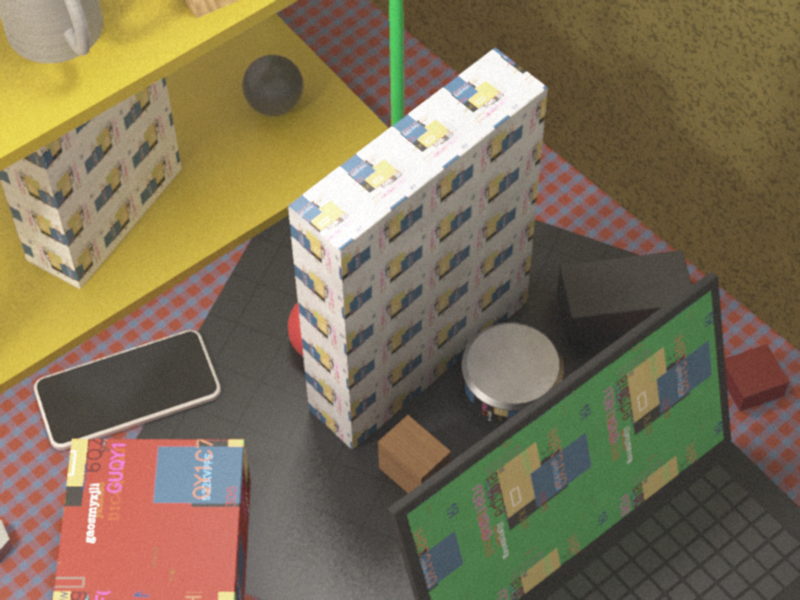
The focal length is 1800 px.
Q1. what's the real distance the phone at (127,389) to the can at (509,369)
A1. The distance is about 0.32 m.

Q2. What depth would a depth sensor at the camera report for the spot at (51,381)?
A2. 1.52 m or so.

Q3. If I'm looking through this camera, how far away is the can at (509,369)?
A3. Estimated at 1.49 m.

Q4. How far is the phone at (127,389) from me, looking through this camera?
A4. About 1.52 m.

